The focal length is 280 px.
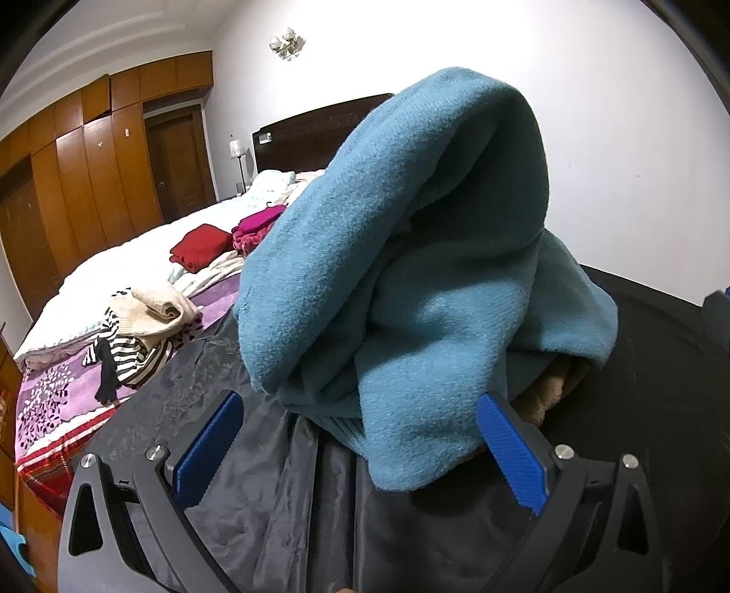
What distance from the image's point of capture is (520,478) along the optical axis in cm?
6.7

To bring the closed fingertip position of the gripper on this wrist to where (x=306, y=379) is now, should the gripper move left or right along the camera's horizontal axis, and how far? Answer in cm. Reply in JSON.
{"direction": "left", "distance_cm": 3.5}

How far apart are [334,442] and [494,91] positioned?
0.252 metres

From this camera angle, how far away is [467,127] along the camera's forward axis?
0.407 feet

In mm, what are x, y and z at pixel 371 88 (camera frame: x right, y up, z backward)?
(51, 1118, -1071)

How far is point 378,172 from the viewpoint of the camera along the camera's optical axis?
0.120 m

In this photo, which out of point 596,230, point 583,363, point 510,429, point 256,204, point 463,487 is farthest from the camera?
point 256,204

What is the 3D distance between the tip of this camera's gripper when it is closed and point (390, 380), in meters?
0.020

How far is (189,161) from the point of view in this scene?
9.262ft

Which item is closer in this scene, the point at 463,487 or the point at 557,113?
the point at 463,487

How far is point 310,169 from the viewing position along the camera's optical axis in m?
1.608

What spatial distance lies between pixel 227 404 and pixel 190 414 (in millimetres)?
178

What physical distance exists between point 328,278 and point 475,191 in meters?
0.113

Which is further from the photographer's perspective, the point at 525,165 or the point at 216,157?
the point at 216,157

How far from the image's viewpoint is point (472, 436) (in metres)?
0.124

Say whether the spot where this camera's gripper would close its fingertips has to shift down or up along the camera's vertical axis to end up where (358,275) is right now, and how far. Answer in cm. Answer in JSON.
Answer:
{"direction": "up", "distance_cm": 5.4}

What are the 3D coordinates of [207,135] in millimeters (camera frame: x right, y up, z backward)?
(-1983, 2304, -2716)

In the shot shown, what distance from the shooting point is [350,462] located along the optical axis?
0.185 metres

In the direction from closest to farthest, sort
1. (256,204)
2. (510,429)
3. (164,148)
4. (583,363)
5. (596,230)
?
(510,429), (583,363), (596,230), (256,204), (164,148)

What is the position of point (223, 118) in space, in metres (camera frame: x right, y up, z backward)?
(-1.467, 2.090, -2.226)

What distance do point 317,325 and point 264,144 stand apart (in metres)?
2.285

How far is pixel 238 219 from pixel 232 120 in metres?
1.837

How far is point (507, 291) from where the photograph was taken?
5.60 inches

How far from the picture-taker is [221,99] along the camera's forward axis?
82.68 inches

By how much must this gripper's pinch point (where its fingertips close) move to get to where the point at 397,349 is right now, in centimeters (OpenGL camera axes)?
(2.1, 1.5, -2.8)

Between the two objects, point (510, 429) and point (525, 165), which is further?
point (525, 165)

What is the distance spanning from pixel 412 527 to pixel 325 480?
0.225 ft
